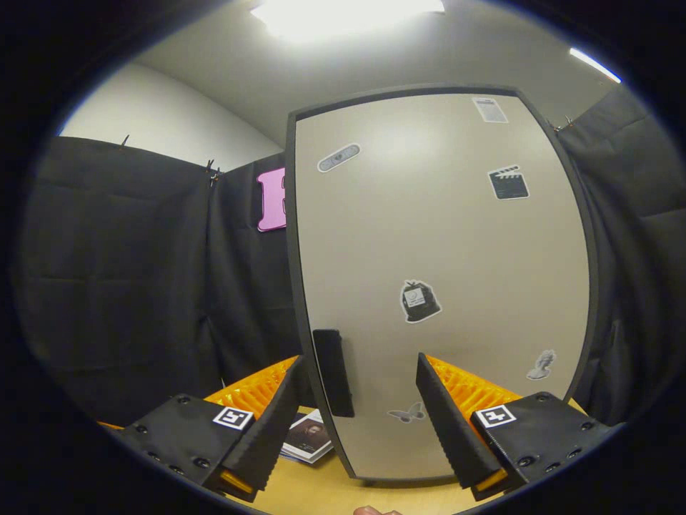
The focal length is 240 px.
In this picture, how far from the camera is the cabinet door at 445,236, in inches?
Approx. 8.5 inches
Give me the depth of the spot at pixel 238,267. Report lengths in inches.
Approx. 36.3 inches
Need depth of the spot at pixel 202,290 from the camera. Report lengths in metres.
Approx. 0.911 metres
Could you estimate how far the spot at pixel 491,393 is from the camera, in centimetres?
Approx. 7.8 centimetres
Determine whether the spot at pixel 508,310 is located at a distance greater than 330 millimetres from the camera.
No
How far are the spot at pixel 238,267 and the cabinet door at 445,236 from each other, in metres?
Approx. 0.903 metres
